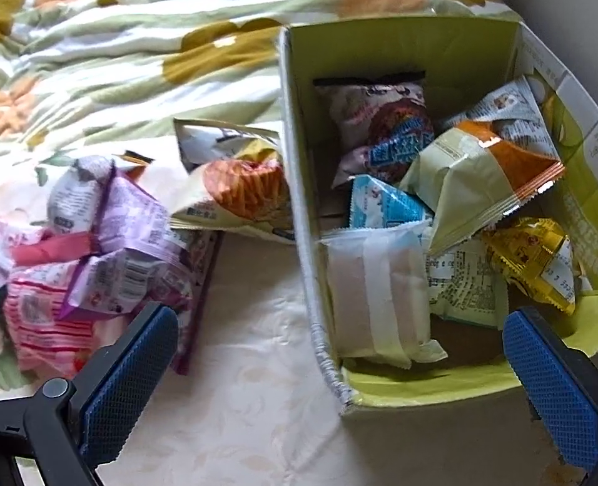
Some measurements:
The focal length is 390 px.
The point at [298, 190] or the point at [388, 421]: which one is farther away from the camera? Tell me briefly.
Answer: The point at [388, 421] sits farther back.
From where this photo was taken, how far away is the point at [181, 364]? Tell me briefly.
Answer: It's roughly 293 mm from the lens.
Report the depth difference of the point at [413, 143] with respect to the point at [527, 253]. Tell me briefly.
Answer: Around 68 mm deeper.
